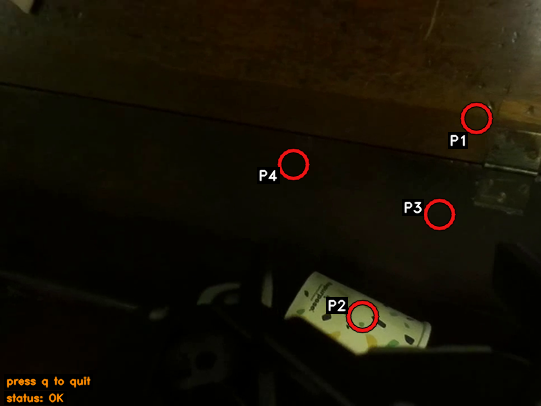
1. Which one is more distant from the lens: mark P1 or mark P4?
Mark P4.
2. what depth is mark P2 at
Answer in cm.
33.4 cm.
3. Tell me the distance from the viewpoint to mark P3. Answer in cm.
35.3 cm.
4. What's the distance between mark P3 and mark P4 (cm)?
13.8 cm.
